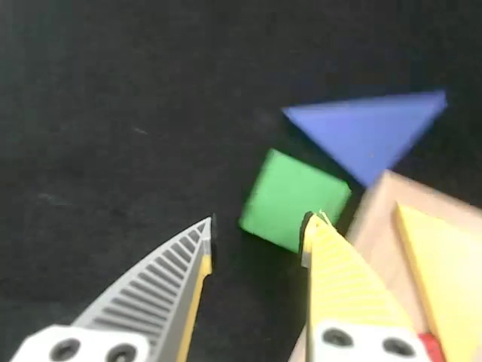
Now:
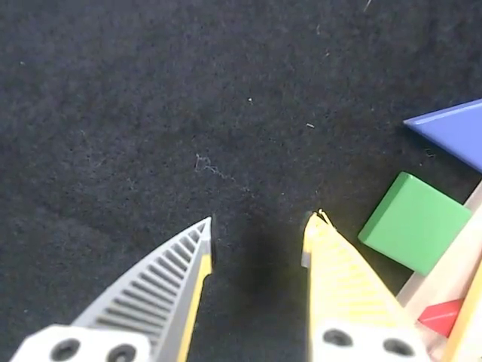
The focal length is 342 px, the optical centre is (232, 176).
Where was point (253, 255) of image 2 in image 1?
hidden
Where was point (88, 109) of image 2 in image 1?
out of view
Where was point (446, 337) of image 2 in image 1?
hidden
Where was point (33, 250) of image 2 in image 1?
out of view
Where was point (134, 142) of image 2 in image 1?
out of view
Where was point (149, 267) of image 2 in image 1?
on the gripper
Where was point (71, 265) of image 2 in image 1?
out of view
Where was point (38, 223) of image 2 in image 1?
out of view
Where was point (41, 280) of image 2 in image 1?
out of view
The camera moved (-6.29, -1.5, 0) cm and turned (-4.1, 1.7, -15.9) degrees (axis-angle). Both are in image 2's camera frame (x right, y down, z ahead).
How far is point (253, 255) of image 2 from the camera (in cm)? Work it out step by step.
Match in image 1: hidden, so can't triangulate
Estimated depth ≈ 16.0 cm
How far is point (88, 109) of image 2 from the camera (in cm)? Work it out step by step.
Match in image 1: out of view, so can't triangulate
Estimated depth ≈ 14.3 cm
